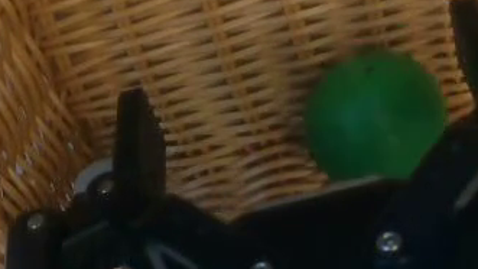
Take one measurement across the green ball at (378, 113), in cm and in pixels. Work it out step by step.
Actual span ≈ 4.3 cm
Edges: (305, 115), (445, 112)
Apparent span = √((445 - 305)² + (115 - 112)²) = 140 px
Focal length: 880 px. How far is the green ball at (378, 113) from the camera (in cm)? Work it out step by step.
Distance = focal length × actual span / apparent span = 880 × 4.3 / 140 = 27.0 cm
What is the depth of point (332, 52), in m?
0.289
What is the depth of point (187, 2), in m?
0.283
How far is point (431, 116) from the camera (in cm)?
26.7
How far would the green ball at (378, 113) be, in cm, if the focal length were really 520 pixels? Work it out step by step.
Distance = focal length × actual span / apparent span = 520 × 4.3 / 140 = 16.0 cm
